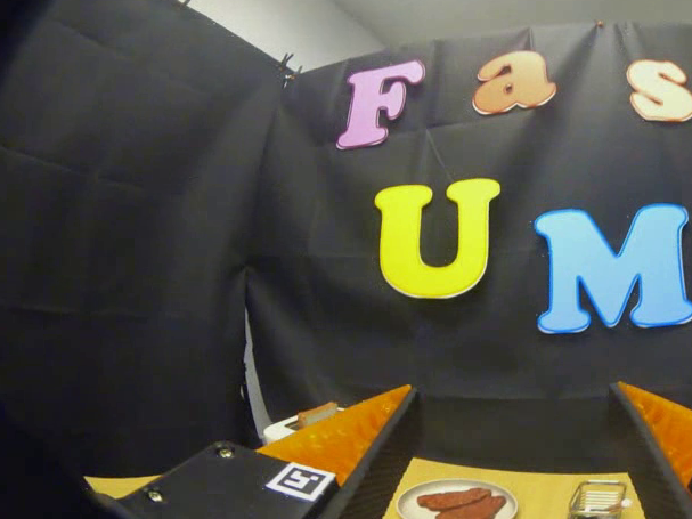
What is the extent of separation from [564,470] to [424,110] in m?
1.072

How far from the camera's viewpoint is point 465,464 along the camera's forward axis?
0.701m

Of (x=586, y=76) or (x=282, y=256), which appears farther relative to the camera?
(x=282, y=256)

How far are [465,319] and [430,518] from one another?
0.474 metres

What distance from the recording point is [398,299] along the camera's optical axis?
854 mm

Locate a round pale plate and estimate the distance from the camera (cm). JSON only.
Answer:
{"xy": [457, 510], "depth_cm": 42.7}

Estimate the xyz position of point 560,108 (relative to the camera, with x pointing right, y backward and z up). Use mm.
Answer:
(471, -705, 417)

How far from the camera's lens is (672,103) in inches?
21.25

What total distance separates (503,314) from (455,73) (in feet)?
2.483

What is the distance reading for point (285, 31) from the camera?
1.715 meters

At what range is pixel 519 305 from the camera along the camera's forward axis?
0.691 meters

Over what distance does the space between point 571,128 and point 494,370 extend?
0.649 m

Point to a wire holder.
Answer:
(597,510)

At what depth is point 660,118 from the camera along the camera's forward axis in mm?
556

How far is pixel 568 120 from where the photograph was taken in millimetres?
689

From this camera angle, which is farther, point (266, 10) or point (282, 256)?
point (266, 10)

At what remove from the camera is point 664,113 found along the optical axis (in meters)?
0.551

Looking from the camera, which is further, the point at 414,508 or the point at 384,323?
the point at 384,323

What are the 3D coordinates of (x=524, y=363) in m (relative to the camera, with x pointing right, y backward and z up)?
(0.343, -0.665, -0.248)
